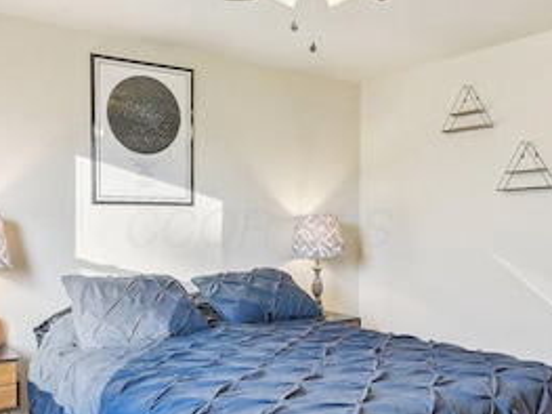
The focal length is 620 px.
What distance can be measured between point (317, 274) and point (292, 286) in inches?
23.9

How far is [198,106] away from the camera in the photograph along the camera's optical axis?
3913 mm

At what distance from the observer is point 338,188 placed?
4.65 metres

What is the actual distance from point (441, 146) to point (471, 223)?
1.88ft

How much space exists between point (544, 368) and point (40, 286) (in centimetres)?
247

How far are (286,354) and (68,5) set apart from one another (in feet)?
6.63

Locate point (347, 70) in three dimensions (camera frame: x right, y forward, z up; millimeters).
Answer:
(503, 4433, 965)

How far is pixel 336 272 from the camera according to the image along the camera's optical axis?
15.1 ft

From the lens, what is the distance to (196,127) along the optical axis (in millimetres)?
3895

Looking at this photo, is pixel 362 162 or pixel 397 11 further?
pixel 362 162

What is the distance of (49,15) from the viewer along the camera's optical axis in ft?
10.6

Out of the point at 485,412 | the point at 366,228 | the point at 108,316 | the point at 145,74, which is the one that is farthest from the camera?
the point at 366,228

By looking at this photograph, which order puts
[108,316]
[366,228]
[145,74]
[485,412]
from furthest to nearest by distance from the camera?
[366,228]
[145,74]
[108,316]
[485,412]

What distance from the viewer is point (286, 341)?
282cm

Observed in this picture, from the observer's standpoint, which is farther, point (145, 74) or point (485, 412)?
point (145, 74)

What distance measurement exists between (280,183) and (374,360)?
2088 millimetres

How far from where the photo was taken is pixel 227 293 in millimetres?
3427

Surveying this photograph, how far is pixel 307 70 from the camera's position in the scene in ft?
14.5

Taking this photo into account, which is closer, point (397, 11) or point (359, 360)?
point (359, 360)

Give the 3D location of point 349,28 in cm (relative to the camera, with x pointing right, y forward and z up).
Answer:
(41, 350, 100)

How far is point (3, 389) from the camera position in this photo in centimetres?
278

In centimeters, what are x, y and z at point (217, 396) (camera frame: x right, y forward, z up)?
(-19, 192, -60)

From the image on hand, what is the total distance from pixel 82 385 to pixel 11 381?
0.60m
